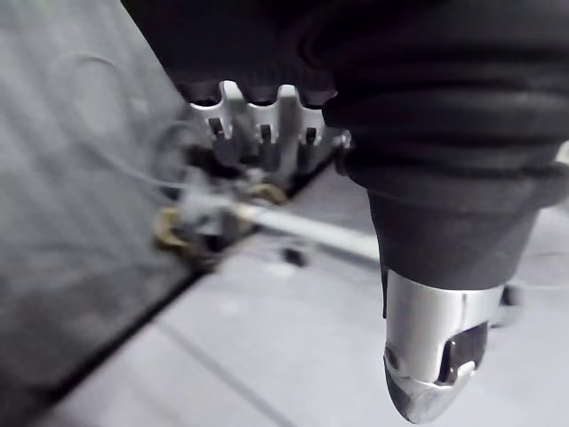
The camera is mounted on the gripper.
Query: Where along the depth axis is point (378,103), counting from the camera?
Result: It's about 61 millimeters away.
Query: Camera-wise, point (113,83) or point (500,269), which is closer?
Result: I'd say point (500,269).
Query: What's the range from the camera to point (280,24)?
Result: About 65 millimeters.
